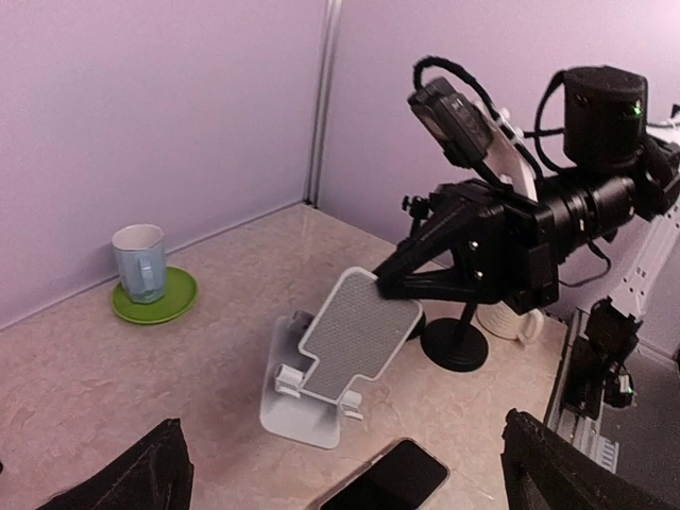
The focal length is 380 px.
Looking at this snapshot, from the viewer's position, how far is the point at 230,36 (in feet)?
2.018

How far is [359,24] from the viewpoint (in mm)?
769

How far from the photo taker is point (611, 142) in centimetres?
19.4

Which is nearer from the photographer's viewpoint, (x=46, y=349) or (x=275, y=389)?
(x=275, y=389)

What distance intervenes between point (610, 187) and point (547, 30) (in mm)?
535

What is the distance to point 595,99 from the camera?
0.184 m

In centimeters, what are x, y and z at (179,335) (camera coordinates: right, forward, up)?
(-24.0, 51.3, -11.8)

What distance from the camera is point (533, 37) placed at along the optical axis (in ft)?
1.848

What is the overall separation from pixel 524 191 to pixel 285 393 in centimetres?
20.1

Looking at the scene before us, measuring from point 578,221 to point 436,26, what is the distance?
0.649m

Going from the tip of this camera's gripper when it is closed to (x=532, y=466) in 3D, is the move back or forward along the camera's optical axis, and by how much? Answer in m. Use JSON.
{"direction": "back", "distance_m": 0.019}

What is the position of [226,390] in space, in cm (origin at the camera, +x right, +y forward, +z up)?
(-14.7, 44.6, -17.3)

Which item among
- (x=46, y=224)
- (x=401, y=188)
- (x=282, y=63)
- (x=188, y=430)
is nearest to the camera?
(x=188, y=430)

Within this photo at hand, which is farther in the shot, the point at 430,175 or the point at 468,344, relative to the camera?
the point at 430,175

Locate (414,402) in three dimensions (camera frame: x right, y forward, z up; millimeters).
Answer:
(98, 471, -196)

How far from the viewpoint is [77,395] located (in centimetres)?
38.1

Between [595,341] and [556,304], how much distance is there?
10.89 inches

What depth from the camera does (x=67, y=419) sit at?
1.141 ft

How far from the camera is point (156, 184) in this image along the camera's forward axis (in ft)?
2.077

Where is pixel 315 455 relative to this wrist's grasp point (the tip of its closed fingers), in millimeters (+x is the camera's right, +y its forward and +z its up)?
(-31, 291, -176)

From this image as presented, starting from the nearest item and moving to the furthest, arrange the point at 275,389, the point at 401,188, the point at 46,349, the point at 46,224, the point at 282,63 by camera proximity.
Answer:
the point at 275,389 < the point at 46,349 < the point at 46,224 < the point at 282,63 < the point at 401,188

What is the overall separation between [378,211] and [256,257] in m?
0.353

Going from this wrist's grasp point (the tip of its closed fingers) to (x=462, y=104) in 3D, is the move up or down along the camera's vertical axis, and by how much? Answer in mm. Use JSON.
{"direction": "up", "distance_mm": 137}

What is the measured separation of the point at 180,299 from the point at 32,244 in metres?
0.275

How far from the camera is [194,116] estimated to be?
2.099ft

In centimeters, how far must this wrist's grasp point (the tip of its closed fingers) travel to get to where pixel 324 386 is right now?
15.7

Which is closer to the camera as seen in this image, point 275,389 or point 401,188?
point 275,389
